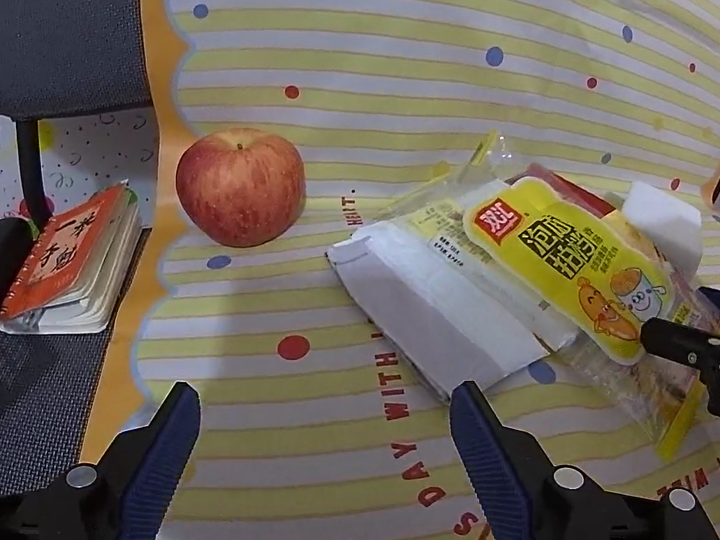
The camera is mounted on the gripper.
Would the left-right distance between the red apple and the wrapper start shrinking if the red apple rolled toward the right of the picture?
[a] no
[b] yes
b

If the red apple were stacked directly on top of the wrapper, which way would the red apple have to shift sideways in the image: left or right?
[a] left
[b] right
b

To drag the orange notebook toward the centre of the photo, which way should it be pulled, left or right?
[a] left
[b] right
b

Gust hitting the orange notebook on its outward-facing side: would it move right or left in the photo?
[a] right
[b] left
a

